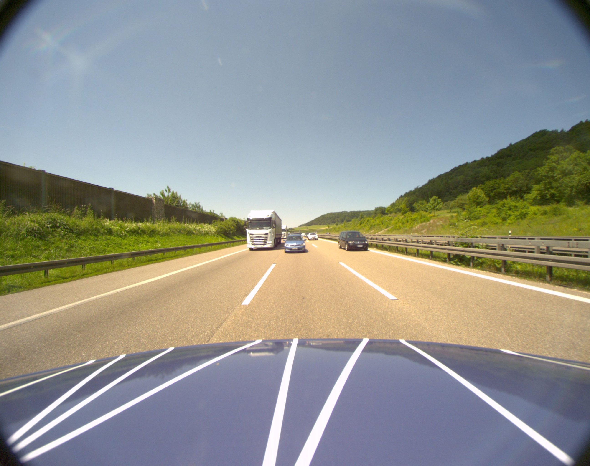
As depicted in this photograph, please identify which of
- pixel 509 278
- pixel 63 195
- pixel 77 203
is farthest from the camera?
pixel 77 203

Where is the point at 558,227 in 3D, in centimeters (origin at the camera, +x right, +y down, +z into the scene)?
(3081, -94, 2433)

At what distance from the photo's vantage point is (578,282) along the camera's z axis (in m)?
5.63

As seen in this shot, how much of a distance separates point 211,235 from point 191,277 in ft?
82.1

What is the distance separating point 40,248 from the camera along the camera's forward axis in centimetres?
1029

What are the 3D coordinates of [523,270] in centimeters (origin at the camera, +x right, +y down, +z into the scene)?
(814, 126, 742)

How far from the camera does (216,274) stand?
8899 millimetres

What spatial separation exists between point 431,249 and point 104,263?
15874 millimetres

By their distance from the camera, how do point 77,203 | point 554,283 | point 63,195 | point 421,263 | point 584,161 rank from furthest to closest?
point 584,161 > point 77,203 > point 63,195 > point 421,263 > point 554,283

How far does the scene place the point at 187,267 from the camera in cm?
1109

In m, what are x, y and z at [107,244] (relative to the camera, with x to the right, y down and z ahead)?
(-12.58, 0.58, 13.78)

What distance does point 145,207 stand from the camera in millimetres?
21970

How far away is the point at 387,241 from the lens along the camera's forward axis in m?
19.2

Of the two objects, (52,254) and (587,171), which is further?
(587,171)

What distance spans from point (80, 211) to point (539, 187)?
7659 cm

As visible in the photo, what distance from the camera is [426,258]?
466 inches

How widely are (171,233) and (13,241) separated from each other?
1298cm

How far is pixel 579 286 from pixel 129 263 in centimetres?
1742

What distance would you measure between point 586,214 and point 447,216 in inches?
1143

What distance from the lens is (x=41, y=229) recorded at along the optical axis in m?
11.1

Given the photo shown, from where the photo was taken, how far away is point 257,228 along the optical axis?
19431 millimetres

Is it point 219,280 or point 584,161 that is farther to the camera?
point 584,161

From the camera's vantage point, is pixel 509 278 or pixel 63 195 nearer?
pixel 509 278
